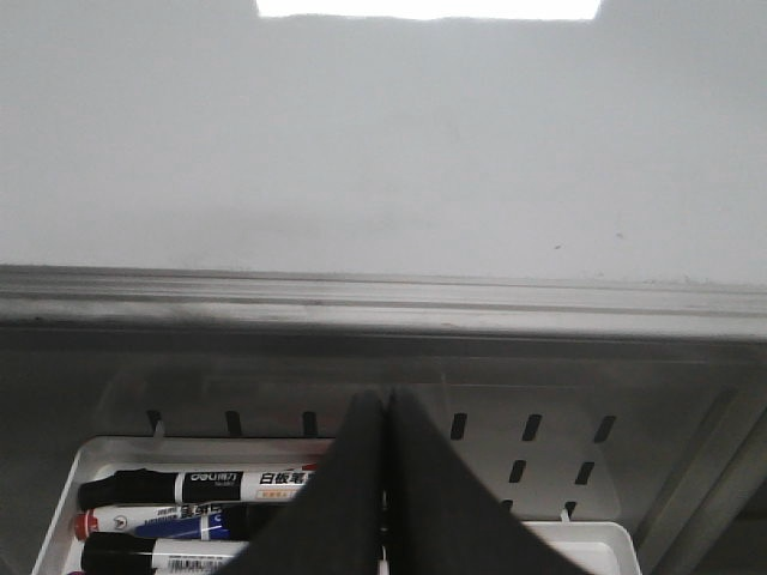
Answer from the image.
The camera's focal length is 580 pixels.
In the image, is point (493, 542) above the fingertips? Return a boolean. false
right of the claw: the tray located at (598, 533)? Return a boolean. true
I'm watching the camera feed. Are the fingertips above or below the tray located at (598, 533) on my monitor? above
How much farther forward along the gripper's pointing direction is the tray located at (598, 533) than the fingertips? 18.6 cm
